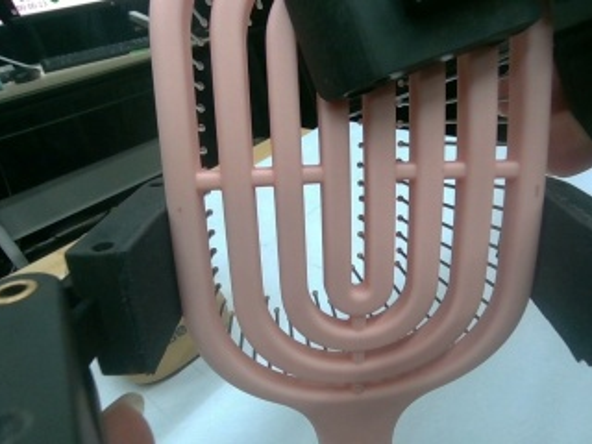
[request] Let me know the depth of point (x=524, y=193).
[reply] Approximately 7.0cm.
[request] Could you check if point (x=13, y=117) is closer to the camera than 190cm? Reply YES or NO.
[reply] YES.
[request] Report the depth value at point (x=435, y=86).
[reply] Approximately 6.9cm.
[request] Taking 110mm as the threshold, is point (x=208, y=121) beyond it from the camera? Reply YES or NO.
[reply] NO.
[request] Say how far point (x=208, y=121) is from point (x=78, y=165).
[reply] Approximately 178.1cm.
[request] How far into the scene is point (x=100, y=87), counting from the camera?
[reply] Approximately 113.7cm.
